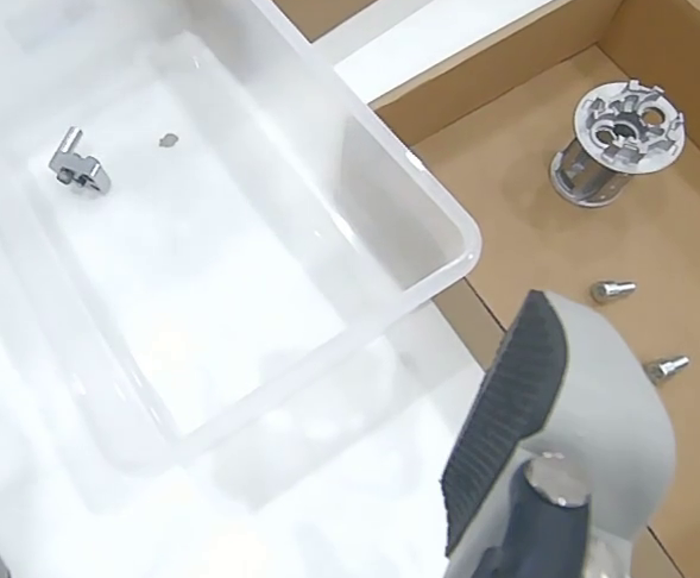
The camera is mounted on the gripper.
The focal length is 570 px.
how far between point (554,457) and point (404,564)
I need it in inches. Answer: about 10.4 inches
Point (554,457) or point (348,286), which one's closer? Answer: point (554,457)
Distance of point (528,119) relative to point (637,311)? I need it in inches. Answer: about 5.5 inches
